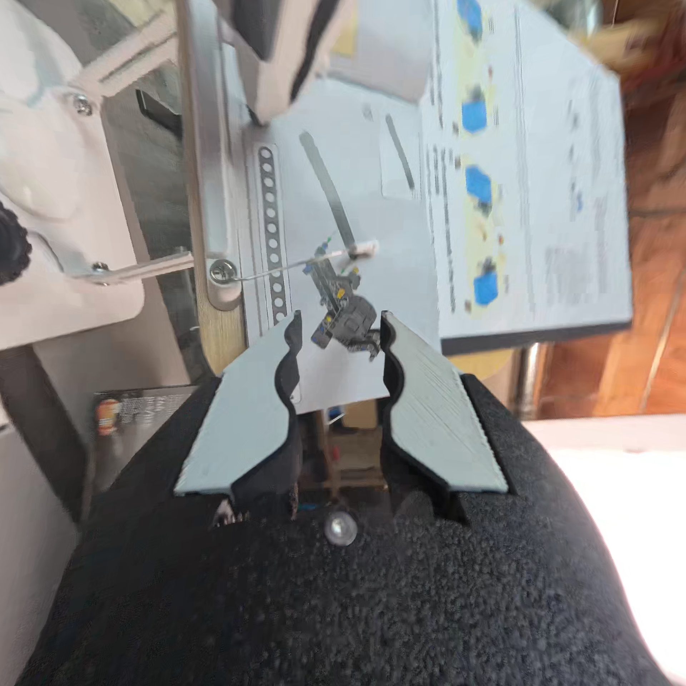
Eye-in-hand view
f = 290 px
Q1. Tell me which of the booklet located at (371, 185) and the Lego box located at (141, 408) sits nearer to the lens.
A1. booklet

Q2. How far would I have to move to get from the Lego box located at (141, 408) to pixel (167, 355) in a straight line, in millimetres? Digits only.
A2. 117

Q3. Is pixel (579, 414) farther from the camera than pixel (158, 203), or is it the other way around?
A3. pixel (579, 414)

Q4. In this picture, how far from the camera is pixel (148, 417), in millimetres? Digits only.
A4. 230

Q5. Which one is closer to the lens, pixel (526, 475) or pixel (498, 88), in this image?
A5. pixel (526, 475)

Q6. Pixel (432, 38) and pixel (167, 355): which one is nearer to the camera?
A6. pixel (432, 38)

